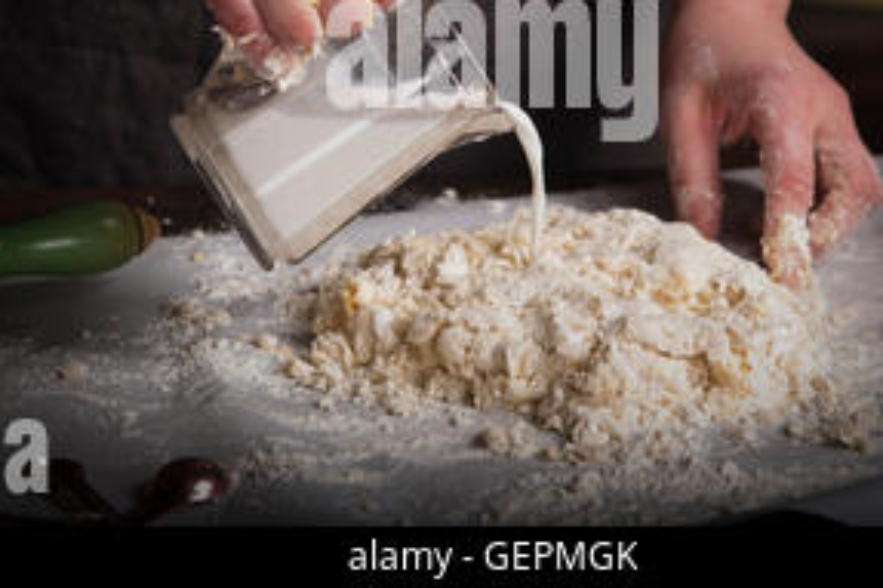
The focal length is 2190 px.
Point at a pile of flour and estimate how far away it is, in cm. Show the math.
Position in the image: (583, 337)
Edges: (318, 306), (829, 361)
Size in the image = √((829 − 318)² + (361 − 306)²) = 514 px
Real size ≈ 20.2 cm
Distance = focal length × real size ÷ size in the image = 2190 × 20.2 ÷ 514 = 86.1 cm
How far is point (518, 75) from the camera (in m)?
1.115
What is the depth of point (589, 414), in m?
0.828
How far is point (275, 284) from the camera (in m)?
0.957
